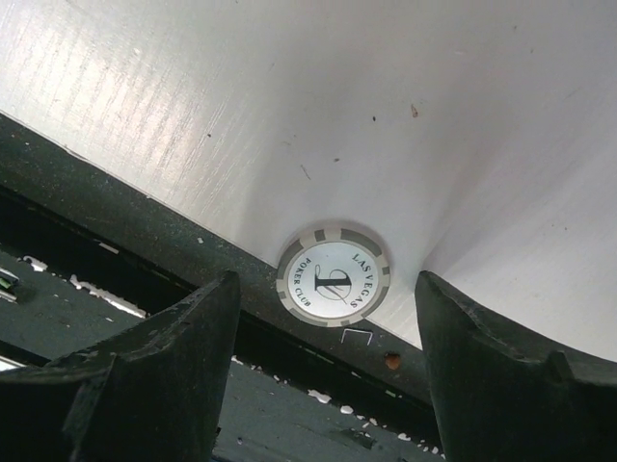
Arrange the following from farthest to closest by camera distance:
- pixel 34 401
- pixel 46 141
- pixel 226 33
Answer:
pixel 46 141 → pixel 226 33 → pixel 34 401

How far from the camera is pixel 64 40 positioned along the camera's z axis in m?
0.112

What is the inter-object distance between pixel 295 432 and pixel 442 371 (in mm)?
98

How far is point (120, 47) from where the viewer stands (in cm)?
11.3

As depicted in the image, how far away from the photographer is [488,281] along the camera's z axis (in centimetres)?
14.9

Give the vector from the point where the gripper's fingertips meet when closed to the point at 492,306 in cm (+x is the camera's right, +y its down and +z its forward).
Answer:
(6.3, 1.2, 0.6)

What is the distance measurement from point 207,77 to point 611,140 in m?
0.124

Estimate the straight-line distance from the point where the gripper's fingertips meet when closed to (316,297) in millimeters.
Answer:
8

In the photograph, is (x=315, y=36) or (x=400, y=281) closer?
(x=315, y=36)

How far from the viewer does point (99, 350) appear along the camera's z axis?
8.1 centimetres

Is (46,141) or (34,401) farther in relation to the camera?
(46,141)

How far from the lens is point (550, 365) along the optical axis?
0.065 m

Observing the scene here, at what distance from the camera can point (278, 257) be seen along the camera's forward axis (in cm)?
14.4

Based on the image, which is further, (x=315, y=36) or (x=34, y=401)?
(x=315, y=36)

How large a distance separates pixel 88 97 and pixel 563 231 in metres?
0.157

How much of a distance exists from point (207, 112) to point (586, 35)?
0.357ft

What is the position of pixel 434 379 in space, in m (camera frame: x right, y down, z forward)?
(0.037, 0.044, 0.121)

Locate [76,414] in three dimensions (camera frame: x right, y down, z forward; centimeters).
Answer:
(-2.9, 2.3, 5.4)

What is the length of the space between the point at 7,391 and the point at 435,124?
0.377ft

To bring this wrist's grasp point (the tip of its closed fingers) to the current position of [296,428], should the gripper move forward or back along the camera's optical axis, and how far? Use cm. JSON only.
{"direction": "forward", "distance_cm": 3.3}

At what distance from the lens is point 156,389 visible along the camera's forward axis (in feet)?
0.255

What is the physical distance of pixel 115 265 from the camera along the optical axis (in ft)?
0.510

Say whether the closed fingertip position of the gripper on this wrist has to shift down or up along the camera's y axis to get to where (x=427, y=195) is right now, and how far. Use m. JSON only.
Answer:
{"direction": "up", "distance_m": 0.028}

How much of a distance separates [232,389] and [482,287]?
0.348 feet

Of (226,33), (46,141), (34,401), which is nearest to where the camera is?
(34,401)

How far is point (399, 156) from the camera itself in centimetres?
12.7

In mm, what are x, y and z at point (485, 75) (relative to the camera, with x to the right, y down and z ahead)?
(51, -45, 116)
